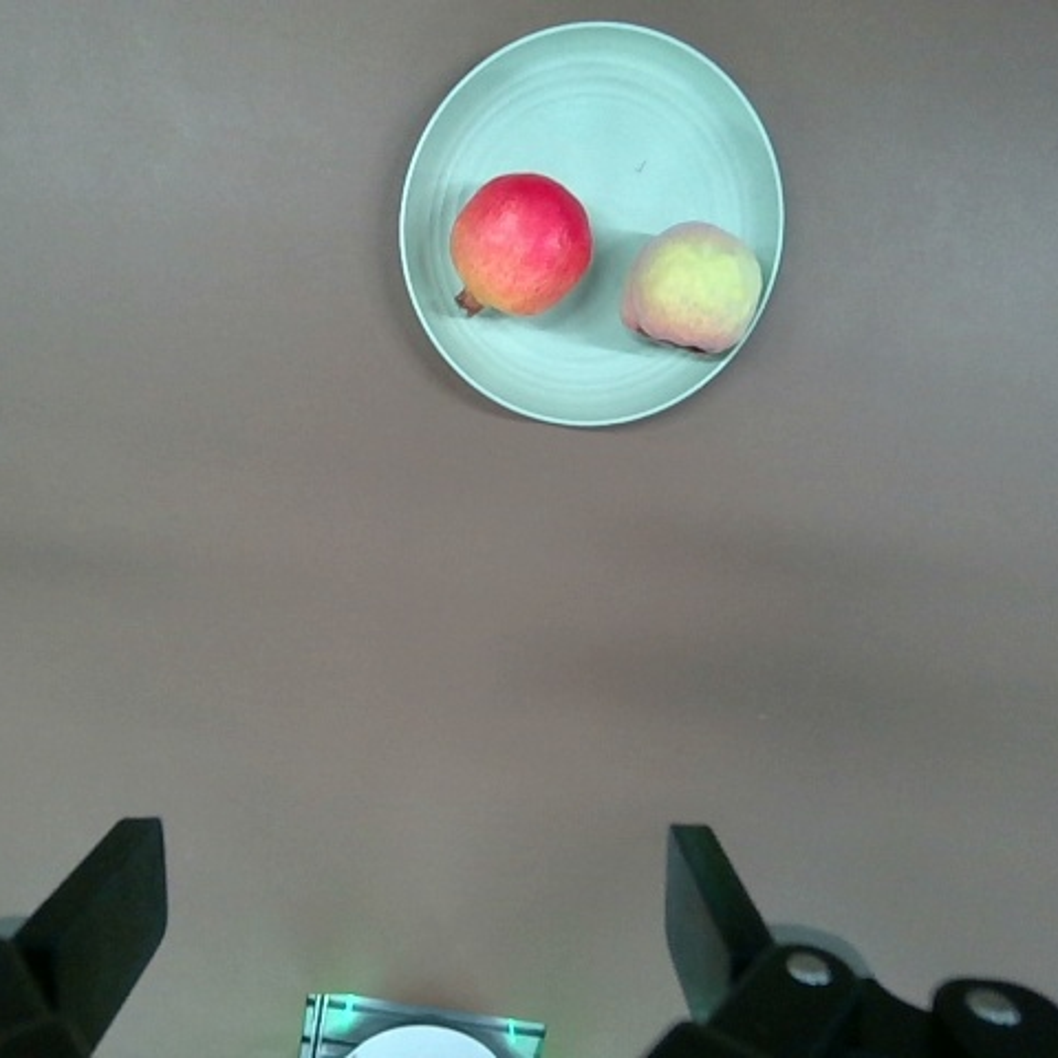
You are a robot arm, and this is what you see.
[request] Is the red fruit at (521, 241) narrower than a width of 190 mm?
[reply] yes
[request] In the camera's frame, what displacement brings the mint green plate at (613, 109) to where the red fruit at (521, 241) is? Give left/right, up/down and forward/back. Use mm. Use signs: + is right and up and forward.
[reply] -56, -93, -43
